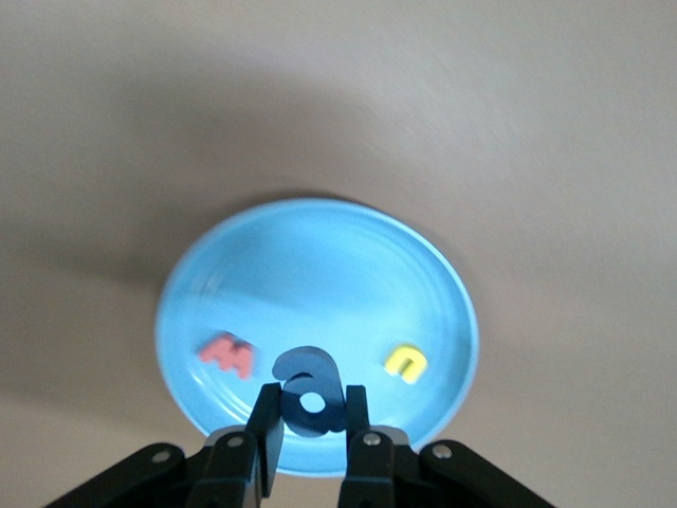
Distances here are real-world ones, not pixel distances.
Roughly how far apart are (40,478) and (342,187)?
329 millimetres

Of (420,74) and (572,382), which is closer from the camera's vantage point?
(420,74)

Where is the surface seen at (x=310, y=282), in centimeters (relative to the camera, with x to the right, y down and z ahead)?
(-1.9, 1.7, 25.7)

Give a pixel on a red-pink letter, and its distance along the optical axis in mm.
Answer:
(227, 355), 268 mm

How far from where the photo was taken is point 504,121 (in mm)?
229

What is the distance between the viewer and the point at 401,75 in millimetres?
221

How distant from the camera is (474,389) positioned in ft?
0.955

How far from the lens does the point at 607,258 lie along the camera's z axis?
10.14 inches

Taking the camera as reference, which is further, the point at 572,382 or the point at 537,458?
the point at 537,458

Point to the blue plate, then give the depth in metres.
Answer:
(318, 275), 0.256 metres

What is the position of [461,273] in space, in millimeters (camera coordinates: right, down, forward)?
(77, 11, 261)

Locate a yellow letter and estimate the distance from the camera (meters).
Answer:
(404,363), 0.274 meters

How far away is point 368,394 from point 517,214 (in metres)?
0.154

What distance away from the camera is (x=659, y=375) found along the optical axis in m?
0.287

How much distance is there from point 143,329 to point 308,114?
0.585ft

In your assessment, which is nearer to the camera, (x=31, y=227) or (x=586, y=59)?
(x=586, y=59)

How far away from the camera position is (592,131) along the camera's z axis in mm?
231

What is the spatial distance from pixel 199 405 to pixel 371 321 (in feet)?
0.422

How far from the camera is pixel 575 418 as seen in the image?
30.0 cm

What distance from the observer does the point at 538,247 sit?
255mm
